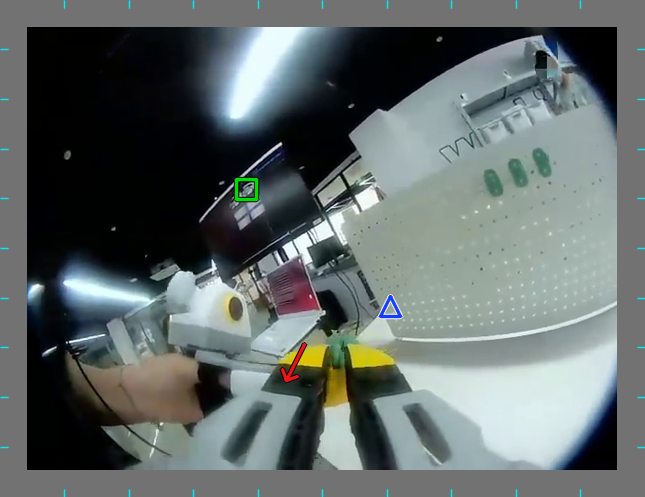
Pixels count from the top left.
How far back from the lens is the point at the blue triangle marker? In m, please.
That's 0.487 metres.
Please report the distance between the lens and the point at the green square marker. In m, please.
It's about 0.709 metres away.
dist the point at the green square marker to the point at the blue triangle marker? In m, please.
Estimated: 0.679 metres.
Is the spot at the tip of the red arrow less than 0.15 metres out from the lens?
Yes.
